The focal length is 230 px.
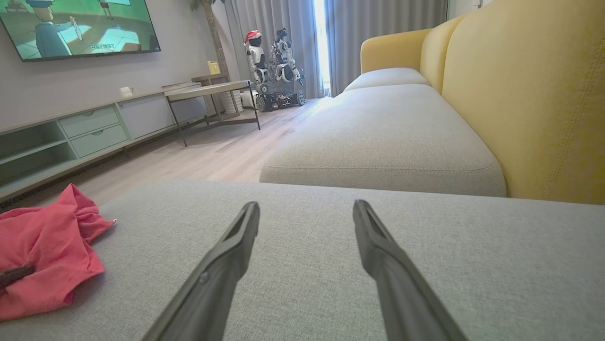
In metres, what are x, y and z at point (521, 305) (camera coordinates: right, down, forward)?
(0.158, 0.084, 0.161)

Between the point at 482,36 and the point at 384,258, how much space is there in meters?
0.92

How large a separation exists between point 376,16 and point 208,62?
222.0 cm

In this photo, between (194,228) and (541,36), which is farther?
(541,36)

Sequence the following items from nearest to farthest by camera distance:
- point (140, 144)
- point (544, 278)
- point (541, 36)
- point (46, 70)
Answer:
point (544, 278) → point (541, 36) → point (46, 70) → point (140, 144)

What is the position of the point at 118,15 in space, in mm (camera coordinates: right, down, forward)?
(-1719, -1620, 2072)

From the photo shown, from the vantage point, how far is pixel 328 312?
179mm

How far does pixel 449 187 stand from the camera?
458 mm

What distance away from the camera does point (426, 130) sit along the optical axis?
58.8 centimetres

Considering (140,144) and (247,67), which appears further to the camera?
(247,67)

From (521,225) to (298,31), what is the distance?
3.87m

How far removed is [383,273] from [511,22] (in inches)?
29.24

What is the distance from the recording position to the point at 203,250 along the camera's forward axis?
26.7 centimetres

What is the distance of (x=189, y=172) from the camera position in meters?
1.58

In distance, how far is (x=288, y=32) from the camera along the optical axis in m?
3.37

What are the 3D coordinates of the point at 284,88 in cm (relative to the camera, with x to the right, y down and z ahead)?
(-25.4, -141.7, 328.1)

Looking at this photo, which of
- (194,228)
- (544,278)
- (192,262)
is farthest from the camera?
(194,228)

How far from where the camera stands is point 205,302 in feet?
0.21

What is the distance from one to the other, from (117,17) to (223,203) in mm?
2833

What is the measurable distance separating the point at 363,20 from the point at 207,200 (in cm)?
357.3

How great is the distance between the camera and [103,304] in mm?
220

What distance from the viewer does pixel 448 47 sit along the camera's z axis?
112.8cm

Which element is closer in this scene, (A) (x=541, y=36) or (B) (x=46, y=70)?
(A) (x=541, y=36)
